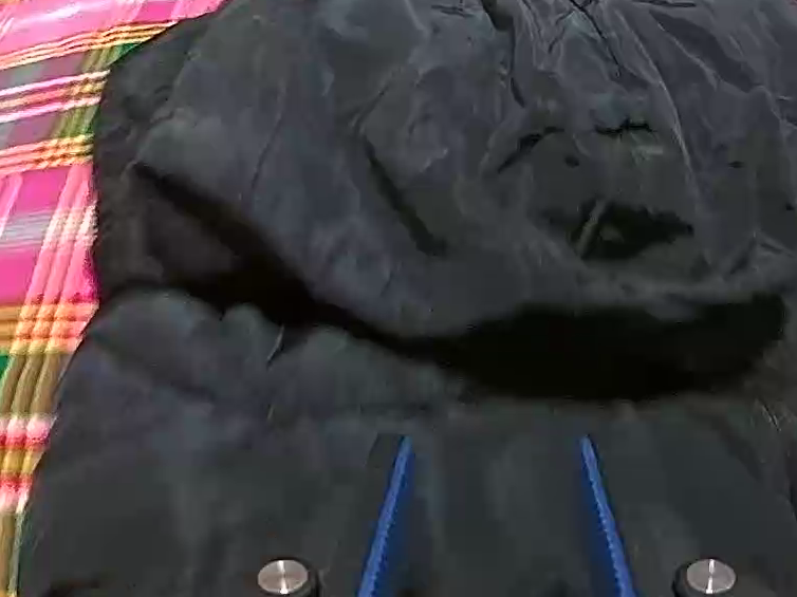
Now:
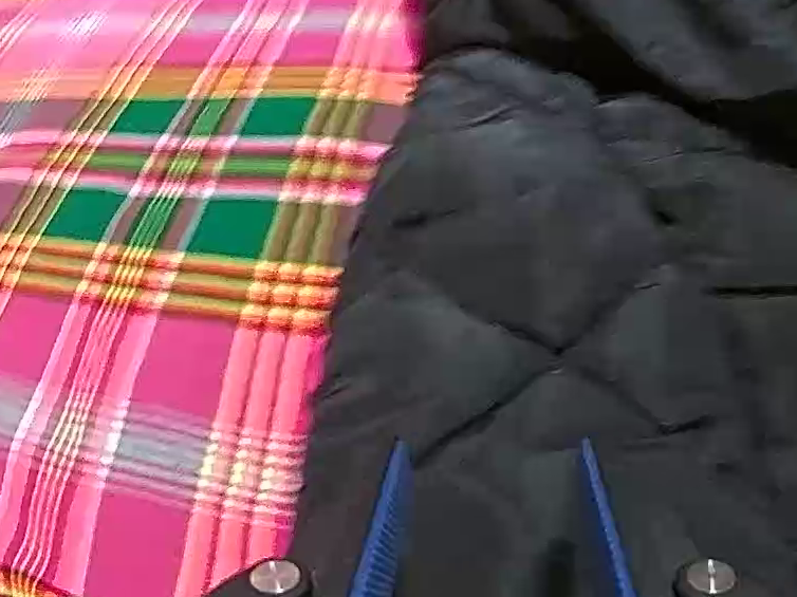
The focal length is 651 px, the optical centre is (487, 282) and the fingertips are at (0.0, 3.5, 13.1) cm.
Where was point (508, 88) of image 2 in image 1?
[159, 363]
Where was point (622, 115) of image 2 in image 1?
[298, 379]
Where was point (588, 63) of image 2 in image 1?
[262, 294]
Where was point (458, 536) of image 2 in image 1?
out of view
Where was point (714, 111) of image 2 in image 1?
[419, 346]
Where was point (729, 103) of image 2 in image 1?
[434, 339]
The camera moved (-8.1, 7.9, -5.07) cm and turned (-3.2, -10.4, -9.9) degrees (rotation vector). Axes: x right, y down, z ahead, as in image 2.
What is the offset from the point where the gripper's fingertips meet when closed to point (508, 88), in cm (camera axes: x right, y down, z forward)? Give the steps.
Same point in image 1: (159, 363)
Lens distortion: too large to triangulate
Depth ~ 26.1 cm
Right of the camera ~ 0.9 cm
Down from the camera ~ -8.0 cm
Offset = (right, down, depth) - fingertips = (0.9, -8.0, 26.1) - (0.0, 3.5, 13.1) = (0.9, -11.5, 13.0) cm
If I closed now, would that point be between the fingertips? no
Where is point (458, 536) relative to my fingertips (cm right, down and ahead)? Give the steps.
Same point in image 1: out of view, so can't triangulate
Depth ~ 15.0 cm
Right of the camera ~ -0.7 cm
Down from the camera ~ 6.2 cm
Offset = (right, down, depth) - fingertips = (-0.7, 6.2, 15.0) - (0.0, 3.5, 13.1) = (-0.7, 2.7, 1.9) cm
If I closed now, would that point be between the fingertips? no
